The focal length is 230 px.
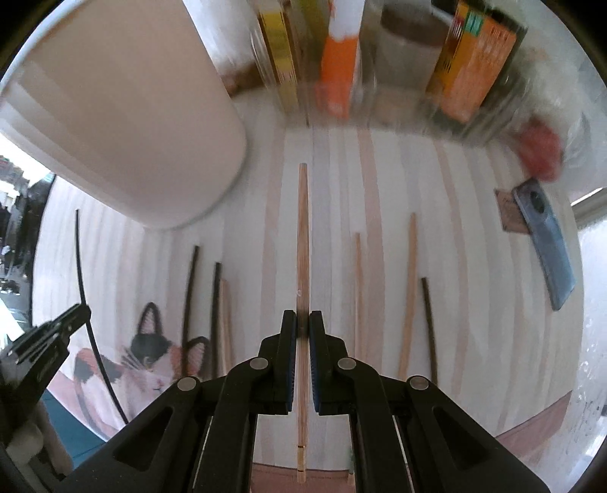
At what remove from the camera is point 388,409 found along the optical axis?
5.3 centimetres

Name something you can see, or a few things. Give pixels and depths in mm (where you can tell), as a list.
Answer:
- phone (546,242)
- light wooden chopstick (302,235)
- striped cloth (474,303): 163 mm

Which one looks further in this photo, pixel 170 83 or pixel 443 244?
pixel 443 244

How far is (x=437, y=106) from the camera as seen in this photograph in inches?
6.57

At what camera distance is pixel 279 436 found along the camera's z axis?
154 mm

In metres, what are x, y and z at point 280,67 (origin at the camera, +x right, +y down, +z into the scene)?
(-0.019, -0.167, 0.157)

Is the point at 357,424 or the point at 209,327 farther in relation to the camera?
the point at 209,327

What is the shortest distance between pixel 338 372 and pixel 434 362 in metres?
0.14

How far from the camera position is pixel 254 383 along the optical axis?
6.8cm

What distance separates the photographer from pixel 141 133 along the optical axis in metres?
0.10

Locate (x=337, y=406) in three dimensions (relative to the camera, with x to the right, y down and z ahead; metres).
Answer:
(0.011, 0.049, 0.064)

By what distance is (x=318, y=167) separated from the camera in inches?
7.87

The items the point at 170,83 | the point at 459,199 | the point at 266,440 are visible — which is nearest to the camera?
the point at 170,83

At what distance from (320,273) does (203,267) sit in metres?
0.10

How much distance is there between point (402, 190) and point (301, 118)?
12.4cm

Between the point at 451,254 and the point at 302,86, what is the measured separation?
20.5cm

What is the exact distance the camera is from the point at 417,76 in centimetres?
14.0

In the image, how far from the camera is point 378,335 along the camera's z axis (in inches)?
6.56
